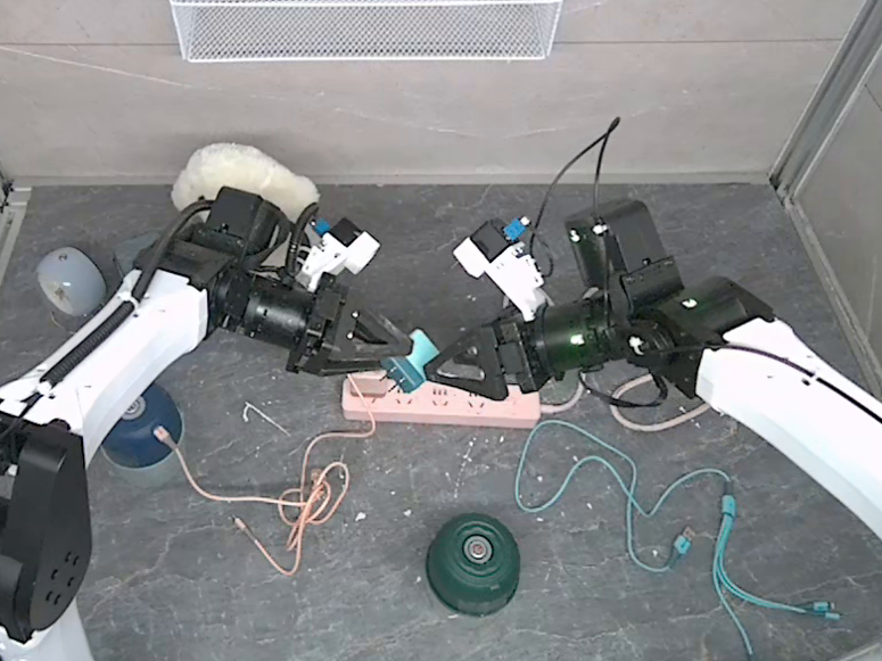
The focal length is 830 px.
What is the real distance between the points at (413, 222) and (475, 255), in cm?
46.3
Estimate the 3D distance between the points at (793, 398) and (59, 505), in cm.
45.2
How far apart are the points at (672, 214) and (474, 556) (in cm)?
65.1
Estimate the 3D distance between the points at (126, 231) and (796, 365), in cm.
88.9
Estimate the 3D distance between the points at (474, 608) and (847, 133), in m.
0.862
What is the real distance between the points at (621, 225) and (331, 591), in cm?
48.9
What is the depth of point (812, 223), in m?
1.249
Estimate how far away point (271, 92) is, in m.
1.149
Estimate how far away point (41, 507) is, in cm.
46.8
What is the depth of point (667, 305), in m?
0.602
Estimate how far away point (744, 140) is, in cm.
122.8
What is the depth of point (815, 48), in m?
1.102
